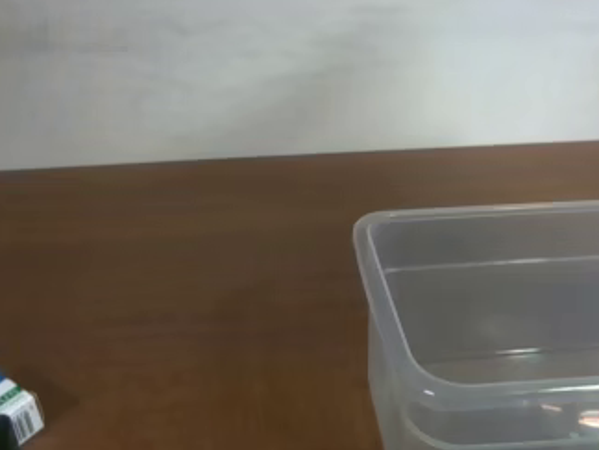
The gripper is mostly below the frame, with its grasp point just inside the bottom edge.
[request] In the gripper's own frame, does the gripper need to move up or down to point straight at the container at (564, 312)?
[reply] Down.
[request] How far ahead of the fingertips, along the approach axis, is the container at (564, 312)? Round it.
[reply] ~9 inches.
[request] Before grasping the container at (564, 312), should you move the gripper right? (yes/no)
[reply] Yes.
